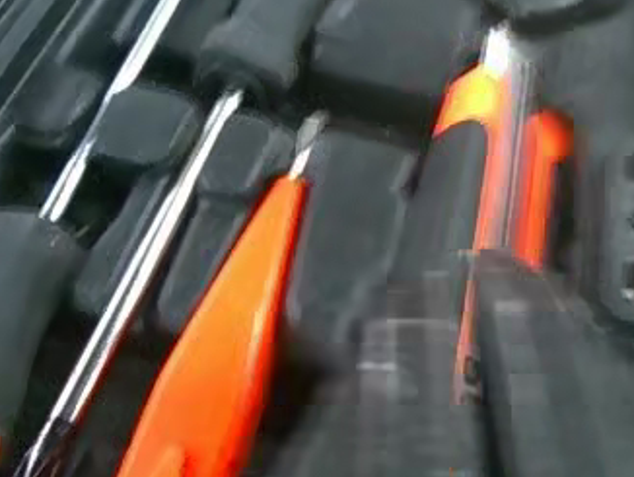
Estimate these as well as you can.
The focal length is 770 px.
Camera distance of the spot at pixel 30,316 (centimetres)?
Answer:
10.6 centimetres
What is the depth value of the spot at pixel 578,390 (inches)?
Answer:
2.3 inches
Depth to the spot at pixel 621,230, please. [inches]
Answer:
4.5 inches
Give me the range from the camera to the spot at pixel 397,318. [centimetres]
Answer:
6.8 centimetres
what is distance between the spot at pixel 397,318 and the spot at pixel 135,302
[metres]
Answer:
0.051 metres
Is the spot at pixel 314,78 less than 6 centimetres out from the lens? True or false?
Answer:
false
